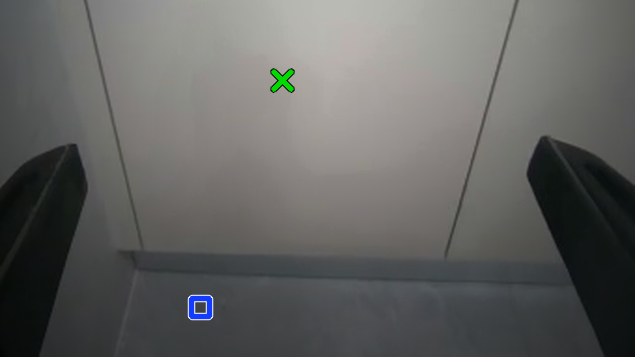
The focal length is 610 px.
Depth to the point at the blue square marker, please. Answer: 80.0 cm
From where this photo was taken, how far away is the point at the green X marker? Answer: 58.1 cm
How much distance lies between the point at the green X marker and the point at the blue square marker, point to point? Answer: 36.3 cm
